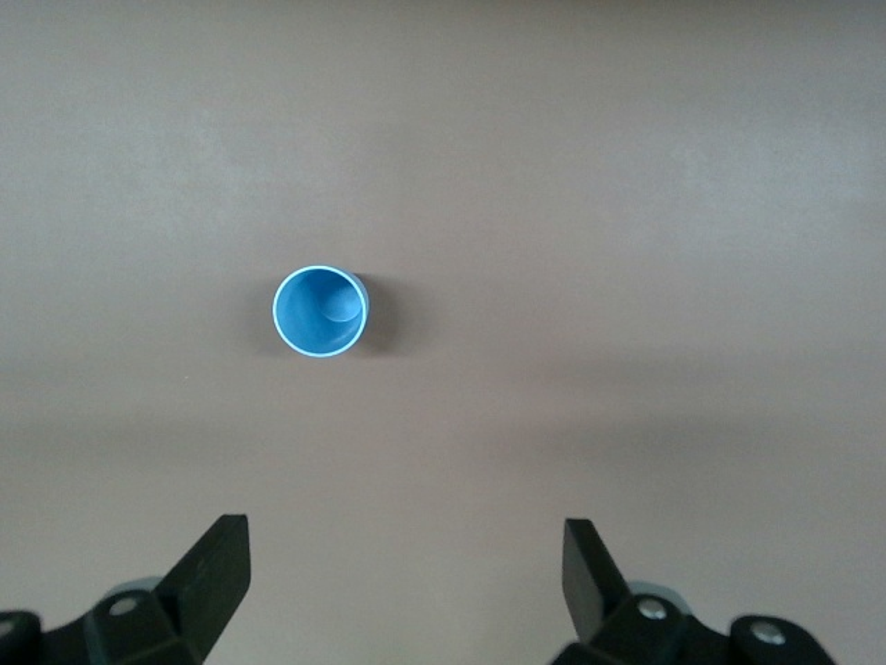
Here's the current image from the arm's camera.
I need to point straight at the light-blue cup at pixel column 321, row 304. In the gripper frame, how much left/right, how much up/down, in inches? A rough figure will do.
Left by 5 in, then up by 2 in.

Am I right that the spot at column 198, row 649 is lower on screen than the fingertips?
Yes.

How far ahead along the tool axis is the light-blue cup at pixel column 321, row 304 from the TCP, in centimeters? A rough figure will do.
Approximately 40 cm.

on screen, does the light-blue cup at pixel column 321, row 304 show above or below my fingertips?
Above.

